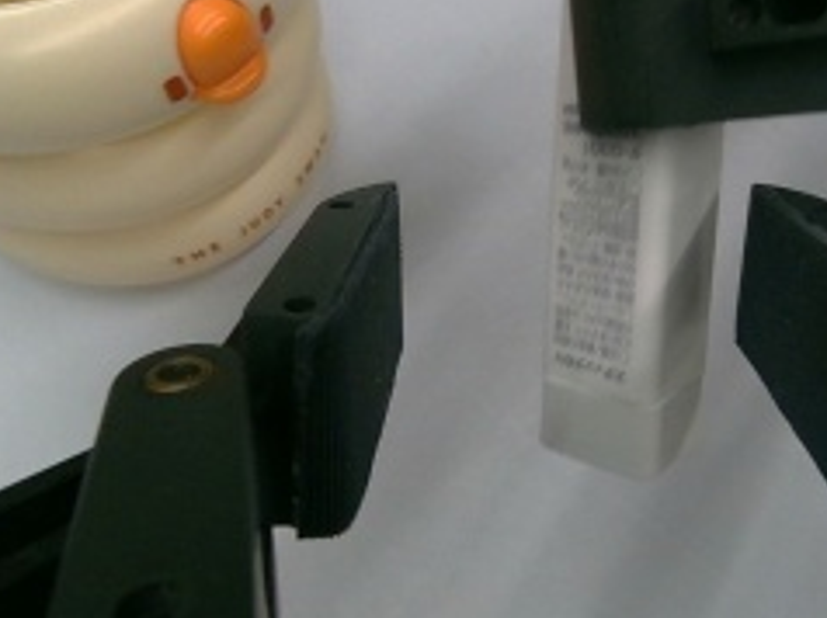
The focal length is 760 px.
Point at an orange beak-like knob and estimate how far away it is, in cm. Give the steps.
Location: (220, 36)
Edge pixels: (178, 48), (262, 48)
Size in pixels = 262 - 178 = 84 px
Real size ≈ 1.6 cm
Depth = focal length · real size / size in pixels = 760 · 1.6 / 84 = 14.5 cm
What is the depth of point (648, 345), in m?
0.10
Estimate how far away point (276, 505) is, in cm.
7.5
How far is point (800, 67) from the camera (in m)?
0.08
